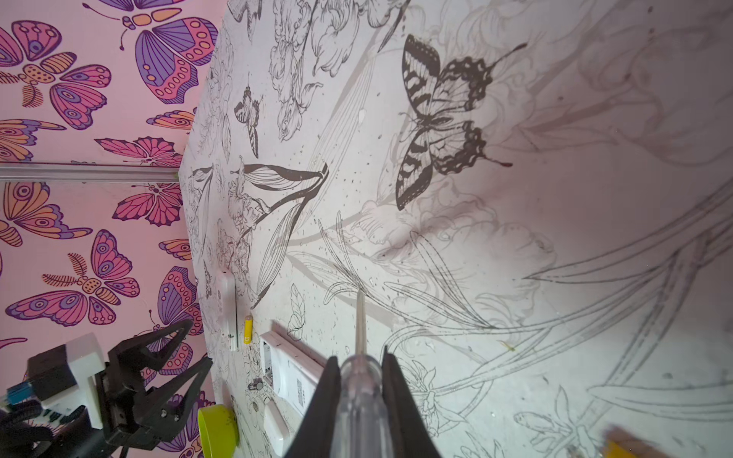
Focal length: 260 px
Question: Distance of the spot at pixel (105, 424) from the lens? Report lengths in inches. Round it. Just the number.
Answer: 11

Question: Distance of the spot at pixel (82, 272) from the lens? Report lengths in inches. Round it. Just the number.
Answer: 24

Question: Distance of the spot at pixel (415, 305) from the lens? Report lengths in inches. Round it. Just the number.
Answer: 6

Question: Distance of the spot at pixel (284, 440) from the lens? Report lengths in inches. Round it. Just the number.
Answer: 13

Question: Distance of the spot at pixel (375, 294) from the lens? Report lengths in inches. Round it. Just the number.
Answer: 7

Question: Distance of the spot at pixel (149, 279) from the lens? Report lengths in inches. Round it. Just the number.
Answer: 27

